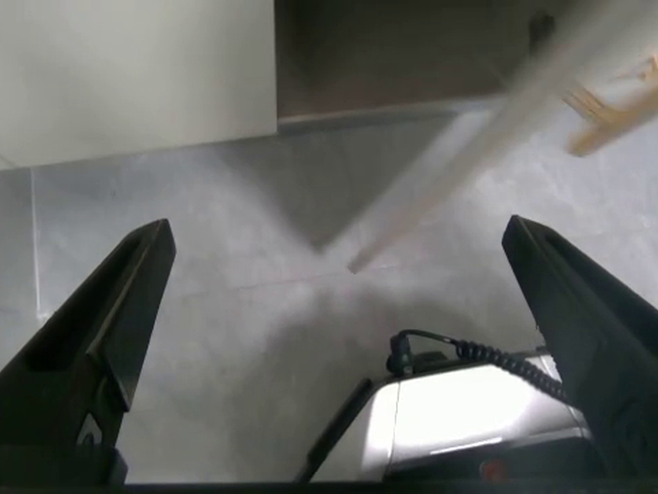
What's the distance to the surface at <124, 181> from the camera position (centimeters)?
Maybe 76.2 cm.
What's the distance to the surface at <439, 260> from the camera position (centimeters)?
Maybe 79.5 cm.
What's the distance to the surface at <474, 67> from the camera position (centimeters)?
Maybe 74.3 cm.
